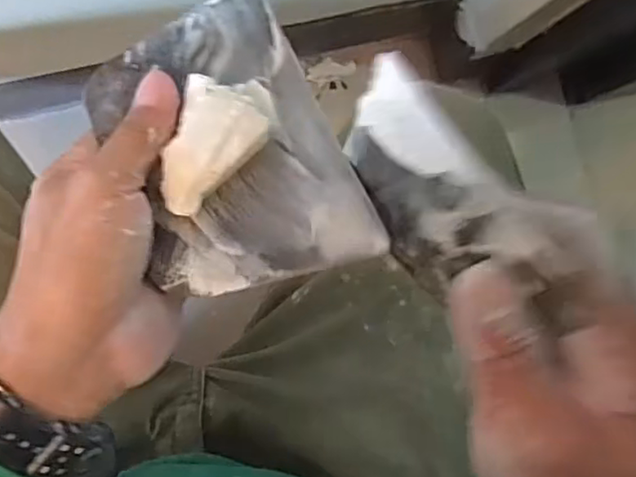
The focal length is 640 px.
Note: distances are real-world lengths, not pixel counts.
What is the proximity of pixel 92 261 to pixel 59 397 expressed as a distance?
53 mm

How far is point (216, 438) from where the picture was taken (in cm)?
40.3

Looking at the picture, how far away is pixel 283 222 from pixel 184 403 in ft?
0.623

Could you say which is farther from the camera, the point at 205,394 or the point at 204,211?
the point at 205,394

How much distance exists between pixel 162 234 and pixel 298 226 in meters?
0.059

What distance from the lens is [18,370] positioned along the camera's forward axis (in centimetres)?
22.0

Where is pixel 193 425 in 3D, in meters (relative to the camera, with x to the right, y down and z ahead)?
(-0.082, 0.120, 0.402)

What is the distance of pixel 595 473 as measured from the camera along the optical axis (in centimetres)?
22.9

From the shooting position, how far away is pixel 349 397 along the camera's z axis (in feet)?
1.363

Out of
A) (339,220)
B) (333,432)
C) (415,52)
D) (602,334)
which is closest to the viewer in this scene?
(602,334)

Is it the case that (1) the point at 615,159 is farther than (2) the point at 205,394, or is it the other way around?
(1) the point at 615,159

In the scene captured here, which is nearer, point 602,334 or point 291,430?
point 602,334

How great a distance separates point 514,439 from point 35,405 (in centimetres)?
17.0

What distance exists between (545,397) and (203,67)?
0.641ft

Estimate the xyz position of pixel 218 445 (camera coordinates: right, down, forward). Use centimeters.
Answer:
(-6.5, 13.2, 40.2)

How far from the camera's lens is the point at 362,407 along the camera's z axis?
413 mm

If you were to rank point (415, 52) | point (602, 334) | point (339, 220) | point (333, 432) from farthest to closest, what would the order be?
point (415, 52) > point (333, 432) > point (339, 220) > point (602, 334)

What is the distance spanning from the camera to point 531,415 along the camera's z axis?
0.739 ft

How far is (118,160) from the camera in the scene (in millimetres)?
249

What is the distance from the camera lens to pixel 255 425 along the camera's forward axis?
0.409 meters

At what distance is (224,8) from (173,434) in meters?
0.260

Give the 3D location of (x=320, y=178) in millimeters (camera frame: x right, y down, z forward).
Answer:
(-1, -26, 274)

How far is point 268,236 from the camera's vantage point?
0.881 feet
